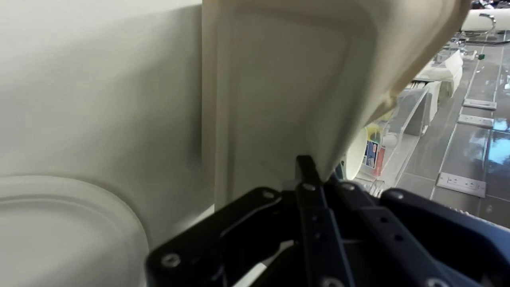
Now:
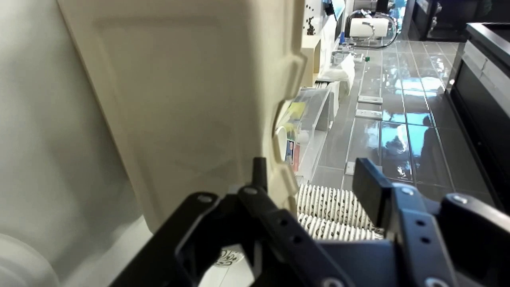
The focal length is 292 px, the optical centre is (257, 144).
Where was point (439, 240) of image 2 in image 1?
on the gripper
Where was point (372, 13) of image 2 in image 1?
[494, 3]
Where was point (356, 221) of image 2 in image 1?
hidden
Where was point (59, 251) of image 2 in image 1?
[149, 213]
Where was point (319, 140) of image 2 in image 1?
[409, 145]
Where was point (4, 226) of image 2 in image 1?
[111, 185]
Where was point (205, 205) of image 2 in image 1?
on the gripper
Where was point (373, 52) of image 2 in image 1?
[491, 48]
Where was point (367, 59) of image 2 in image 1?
[481, 57]
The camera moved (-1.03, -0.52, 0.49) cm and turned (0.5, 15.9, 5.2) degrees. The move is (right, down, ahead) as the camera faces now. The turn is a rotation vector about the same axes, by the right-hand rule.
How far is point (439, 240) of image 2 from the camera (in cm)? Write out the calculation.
In image 1: it moves with the camera, so can't triangulate
Depth by eye ≈ 8.7 cm
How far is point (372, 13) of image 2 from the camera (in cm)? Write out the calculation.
In image 1: (494, 3)
Lens distortion: small
With the camera's turn undone = (494, 3) rotated by (-0.5, -15.9, -5.2) degrees = (371, 13)
Disparity in x = 371 − 372 = -1 px, too small to triangulate
Depth by eye ≈ 210.5 cm
